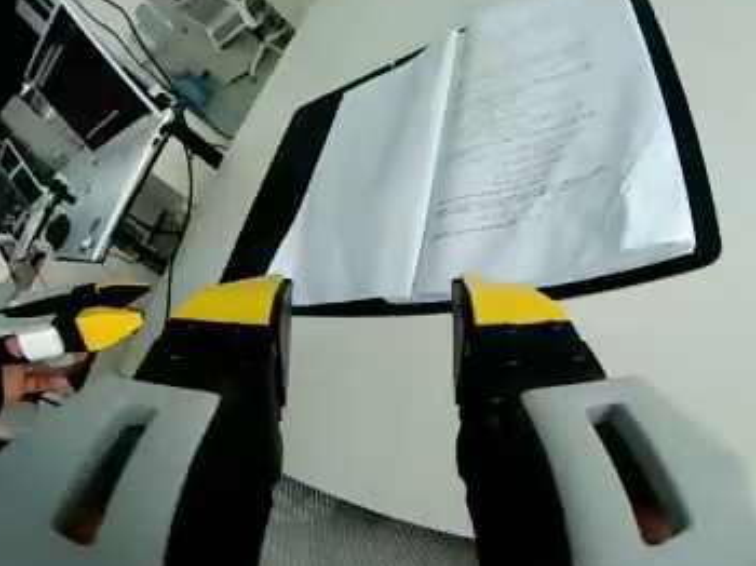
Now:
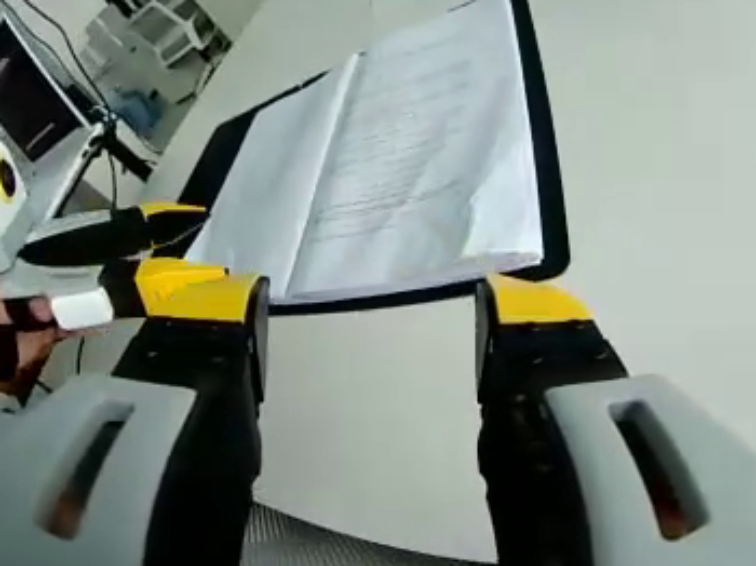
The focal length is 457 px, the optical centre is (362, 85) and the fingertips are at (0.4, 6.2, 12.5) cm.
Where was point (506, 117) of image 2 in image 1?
[644, 99]
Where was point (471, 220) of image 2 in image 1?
[625, 209]
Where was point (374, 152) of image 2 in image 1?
[499, 137]
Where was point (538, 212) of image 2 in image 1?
[687, 200]
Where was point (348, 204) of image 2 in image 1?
[479, 193]
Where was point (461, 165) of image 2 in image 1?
[603, 150]
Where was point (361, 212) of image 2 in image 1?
[496, 203]
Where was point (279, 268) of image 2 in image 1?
[400, 265]
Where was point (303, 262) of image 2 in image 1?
[430, 258]
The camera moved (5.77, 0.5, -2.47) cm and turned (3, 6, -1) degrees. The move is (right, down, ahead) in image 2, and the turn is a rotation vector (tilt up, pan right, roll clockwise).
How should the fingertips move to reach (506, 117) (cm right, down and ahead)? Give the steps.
Match in image 1: (644, 99)
Lens distortion: too large to triangulate
Depth ≈ 30.5 cm
Right of the camera ≈ 9.9 cm
Down from the camera ≈ 2.2 cm
Offset = (right, down, depth) - fingertips = (9.9, 2.2, 30.5) - (0.4, 6.2, 12.5) = (9.5, -4.0, 18.0) cm
Between the fingers? no
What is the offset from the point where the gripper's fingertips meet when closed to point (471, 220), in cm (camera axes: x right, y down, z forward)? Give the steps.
Match in image 1: (625, 209)
Lens distortion: too large to triangulate
Depth ≈ 25.4 cm
Right of the camera ≈ 6.3 cm
Down from the camera ≈ 7.9 cm
Offset = (right, down, depth) - fingertips = (6.3, 7.9, 25.4) - (0.4, 6.2, 12.5) = (5.9, 1.7, 12.9) cm
Between the fingers? no
